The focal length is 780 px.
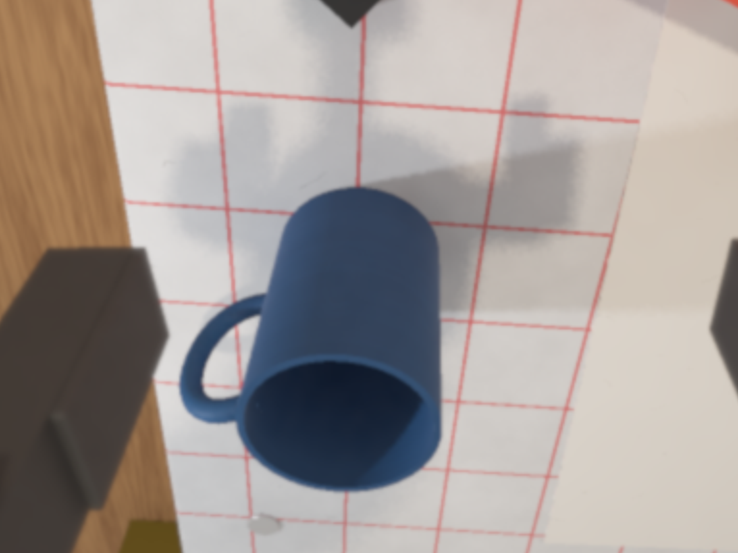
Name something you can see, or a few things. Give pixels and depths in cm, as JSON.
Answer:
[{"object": "mug", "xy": [349, 311], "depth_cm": 28.2}, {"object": "coin", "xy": [263, 525], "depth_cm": 50.9}]

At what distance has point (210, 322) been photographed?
1.156 ft

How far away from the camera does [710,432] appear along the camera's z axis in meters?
0.431

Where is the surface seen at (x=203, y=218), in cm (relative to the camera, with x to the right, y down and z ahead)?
(-7.6, -2.7, 36.1)

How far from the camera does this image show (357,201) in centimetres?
33.6

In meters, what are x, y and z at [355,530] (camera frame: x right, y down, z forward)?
(-0.008, 0.160, 0.511)

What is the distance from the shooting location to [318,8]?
11.55 inches

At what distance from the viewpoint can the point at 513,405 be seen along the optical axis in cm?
42.9

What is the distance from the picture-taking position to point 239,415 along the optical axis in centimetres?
28.8

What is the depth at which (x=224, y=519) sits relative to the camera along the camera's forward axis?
0.511 metres

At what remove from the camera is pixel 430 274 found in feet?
1.074
